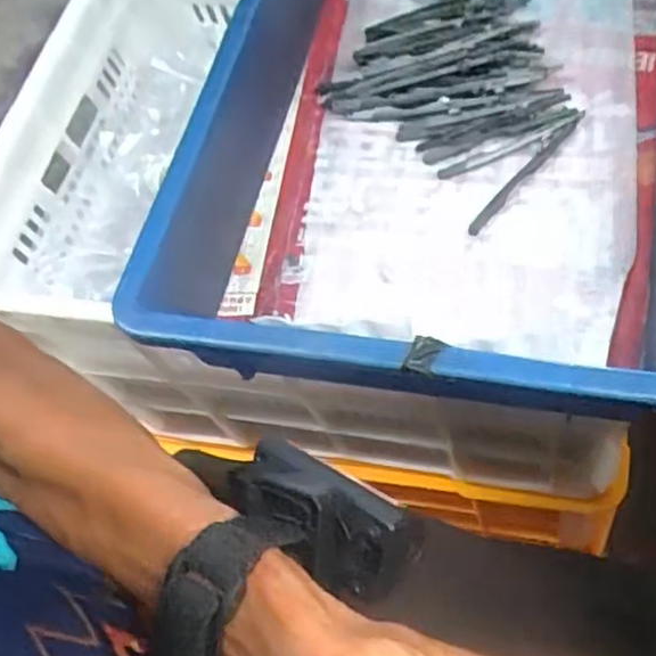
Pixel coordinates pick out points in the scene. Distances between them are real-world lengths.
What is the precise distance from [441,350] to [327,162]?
0.686ft

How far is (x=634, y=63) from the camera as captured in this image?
18.66 inches

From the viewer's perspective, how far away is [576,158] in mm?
449

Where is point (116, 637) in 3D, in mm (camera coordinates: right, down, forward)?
(-70, 105, 257)

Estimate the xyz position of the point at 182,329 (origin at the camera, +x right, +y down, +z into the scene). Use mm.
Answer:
(-69, 2, 379)

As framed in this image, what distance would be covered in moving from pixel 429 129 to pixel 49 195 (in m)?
0.312

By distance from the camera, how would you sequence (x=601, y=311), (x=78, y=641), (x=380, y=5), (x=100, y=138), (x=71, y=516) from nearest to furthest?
1. (x=78, y=641)
2. (x=71, y=516)
3. (x=601, y=311)
4. (x=380, y=5)
5. (x=100, y=138)

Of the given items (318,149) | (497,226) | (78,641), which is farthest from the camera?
(318,149)

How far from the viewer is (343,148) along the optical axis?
495mm

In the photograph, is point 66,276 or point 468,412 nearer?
point 468,412

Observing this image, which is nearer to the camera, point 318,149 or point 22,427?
point 22,427

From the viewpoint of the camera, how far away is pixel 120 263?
603 millimetres

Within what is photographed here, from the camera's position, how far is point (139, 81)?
2.185ft

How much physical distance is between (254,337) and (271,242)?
0.118 meters

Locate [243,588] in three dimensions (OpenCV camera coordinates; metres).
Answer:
(-0.024, 0.077, 0.221)

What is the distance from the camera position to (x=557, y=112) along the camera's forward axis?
45.9cm

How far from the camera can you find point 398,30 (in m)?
0.502

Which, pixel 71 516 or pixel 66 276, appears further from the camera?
pixel 66 276

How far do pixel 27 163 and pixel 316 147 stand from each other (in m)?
0.237

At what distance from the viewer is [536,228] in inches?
17.17

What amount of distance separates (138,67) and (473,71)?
31.2 centimetres

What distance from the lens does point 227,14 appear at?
0.664 metres

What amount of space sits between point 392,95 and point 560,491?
352 millimetres
